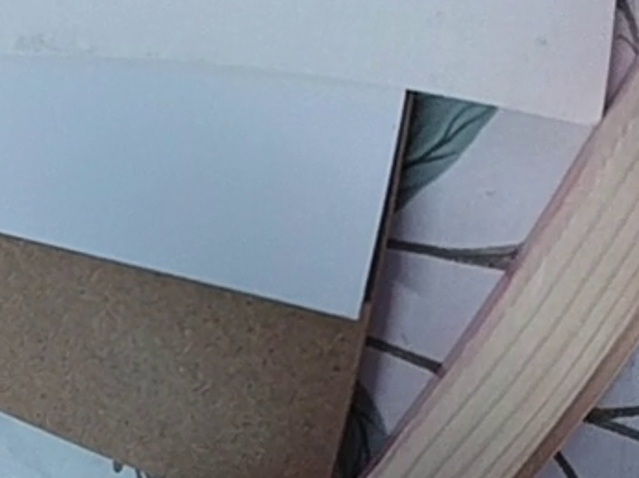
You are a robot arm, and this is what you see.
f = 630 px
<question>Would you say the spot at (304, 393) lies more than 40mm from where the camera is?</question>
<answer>yes</answer>
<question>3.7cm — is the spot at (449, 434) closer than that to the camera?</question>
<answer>no</answer>
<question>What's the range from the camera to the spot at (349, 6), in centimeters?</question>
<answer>approx. 8.9cm</answer>
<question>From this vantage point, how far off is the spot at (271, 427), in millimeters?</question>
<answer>approx. 93mm</answer>
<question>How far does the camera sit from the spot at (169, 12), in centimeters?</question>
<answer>approx. 9.6cm</answer>
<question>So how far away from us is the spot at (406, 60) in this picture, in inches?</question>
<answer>approx. 3.4in</answer>
